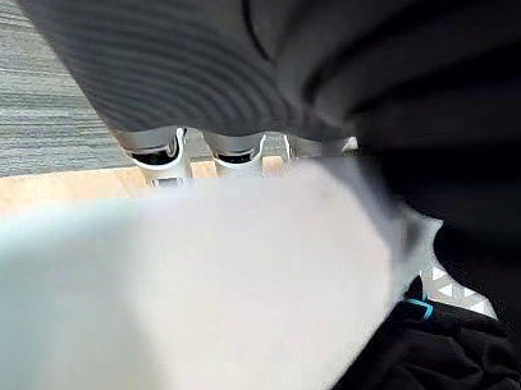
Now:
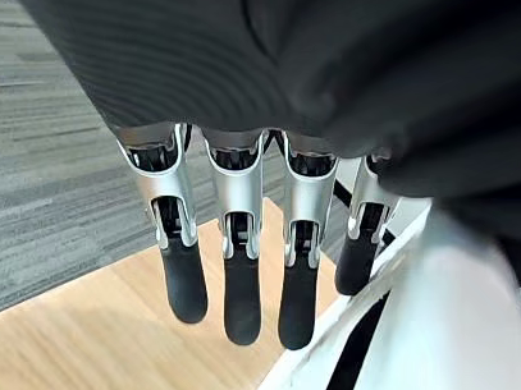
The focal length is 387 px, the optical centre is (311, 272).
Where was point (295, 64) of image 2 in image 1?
on the gripper
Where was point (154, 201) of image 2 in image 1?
moved
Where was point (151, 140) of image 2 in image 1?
on the gripper
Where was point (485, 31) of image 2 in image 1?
on the gripper
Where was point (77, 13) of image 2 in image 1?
on the gripper
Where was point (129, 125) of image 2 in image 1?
on the gripper
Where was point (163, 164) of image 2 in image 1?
on the gripper
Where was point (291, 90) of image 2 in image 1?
on the gripper
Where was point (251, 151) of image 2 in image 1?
on the gripper
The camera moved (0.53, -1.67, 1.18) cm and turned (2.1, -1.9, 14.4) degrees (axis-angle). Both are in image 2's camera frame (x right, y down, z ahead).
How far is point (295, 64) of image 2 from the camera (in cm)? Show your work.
Same point in image 1: it moves with the camera, so can't triangulate
Depth by eye ≈ 6.1 cm
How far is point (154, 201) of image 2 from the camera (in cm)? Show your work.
Same point in image 1: it moved, so can't triangulate
Depth by eye ≈ 12.3 cm
